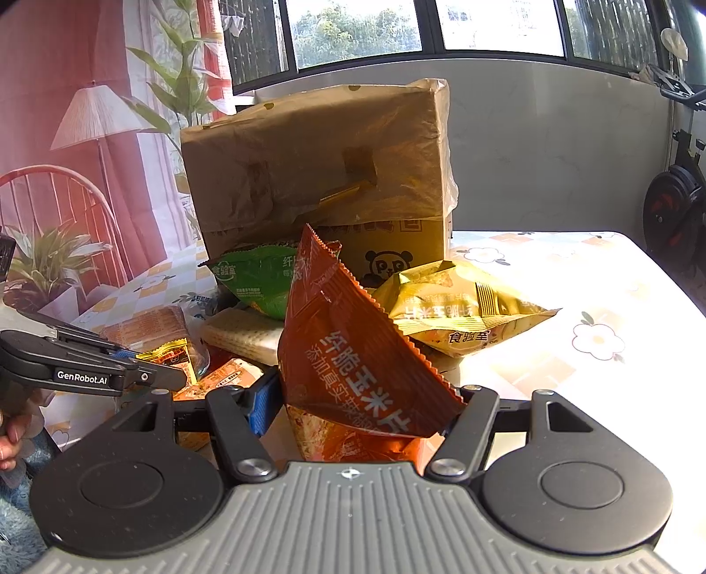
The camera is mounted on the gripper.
Operator: Can you tell me whether the orange chip bag at (353, 353) or the spot at (558, 351) is closer to the camera?
Robot: The orange chip bag at (353, 353).
Operator: Can you tell me whether the spot at (416, 108) or the spot at (444, 47) is closer to the camera?
Robot: The spot at (416, 108).
Operator: Can you tell me whether the spot at (88, 200) or the spot at (220, 67) is closer to the camera?
Robot: The spot at (88, 200).
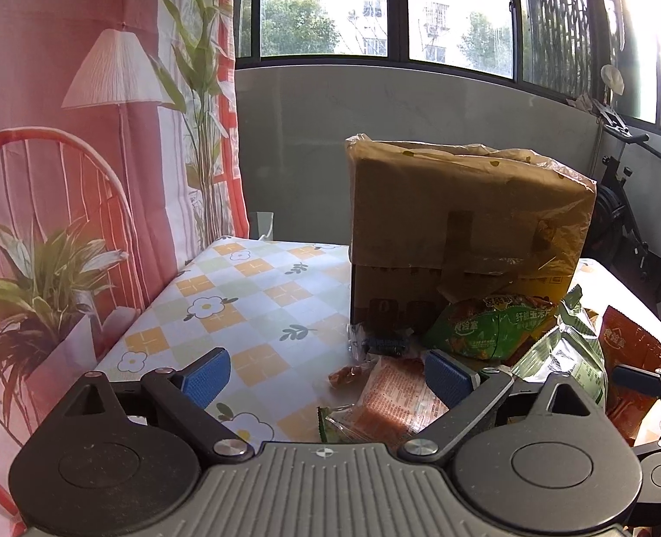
Operator: Can you tell me whether the counter at (255, 294) or the spot at (423, 126) is closer to the camera?
Robot: The counter at (255, 294).
Operator: Can you tell me whether the spot at (410, 160) or the spot at (100, 237) is closer to the camera?
Robot: The spot at (410, 160).
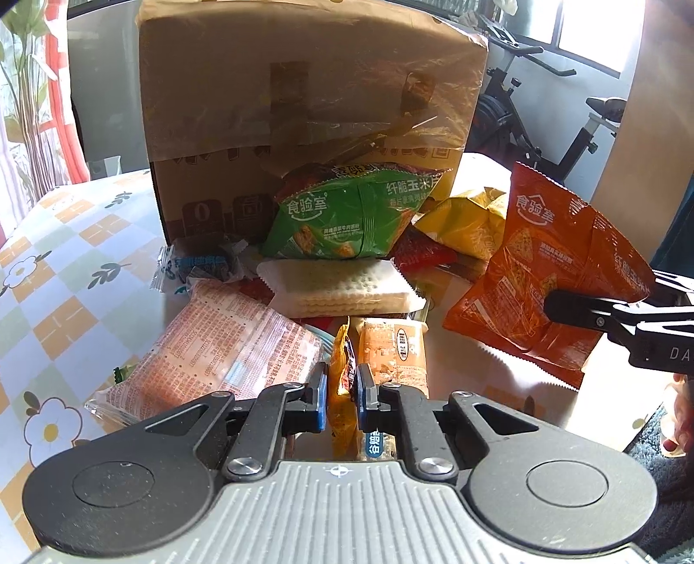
Operator: Can you tell me whether the small yellow snack packet at (341, 391) or the spot at (202, 165) is closer to the camera?
Robot: The small yellow snack packet at (341, 391).
Operator: Can you tell me whether the spot at (510, 294) or the spot at (383, 156) is closer to the camera?
Robot: The spot at (510, 294).
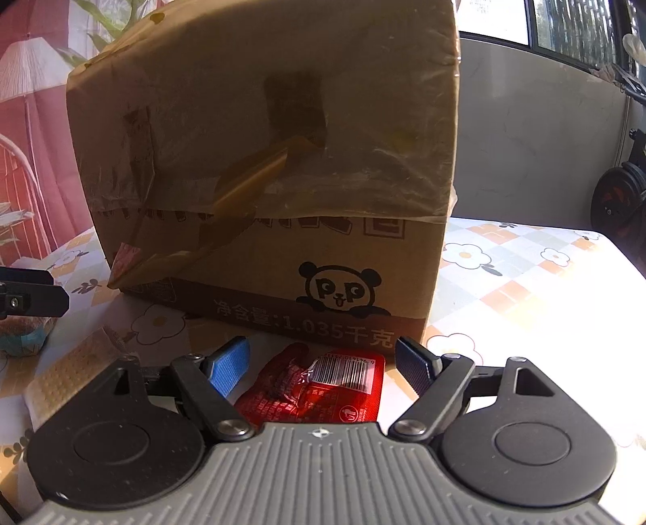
Operator: Can you tell me whether the red packet at (319, 392) or the spot at (520, 241) is closer to the camera?
Robot: The red packet at (319, 392).
Operator: Can you tell me whether the spot at (122, 138) or the spot at (552, 220) is closer to the camera?
Robot: The spot at (122, 138).
